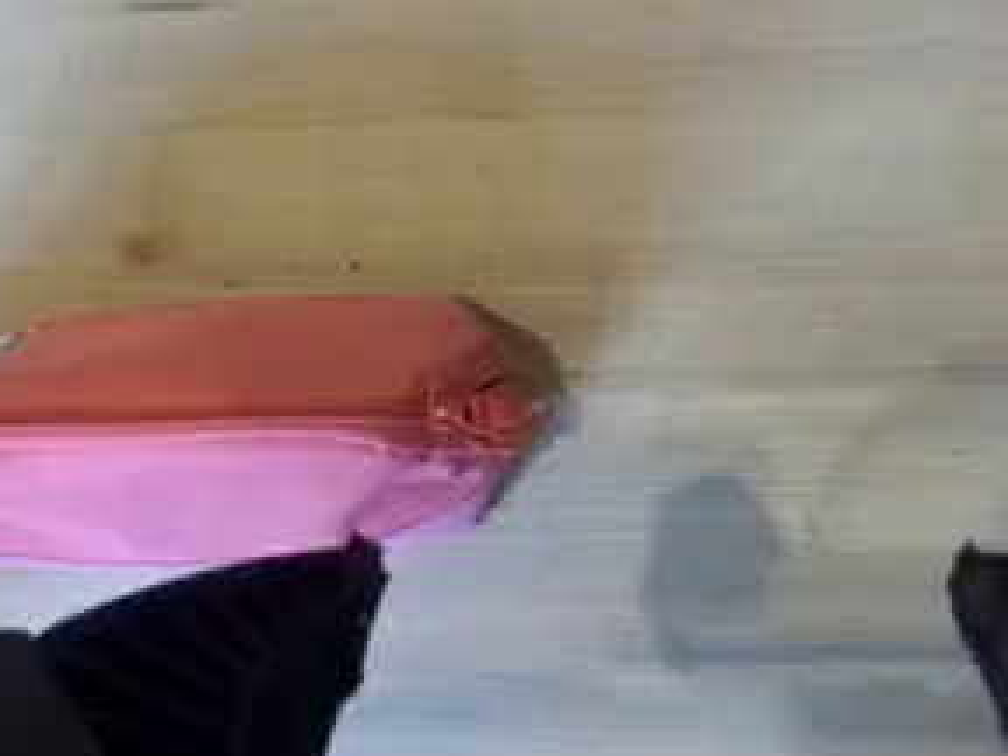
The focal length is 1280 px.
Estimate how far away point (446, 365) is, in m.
0.371
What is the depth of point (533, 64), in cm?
43.0
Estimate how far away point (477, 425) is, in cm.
37.5
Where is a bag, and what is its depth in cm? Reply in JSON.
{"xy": [204, 432], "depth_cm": 35.3}
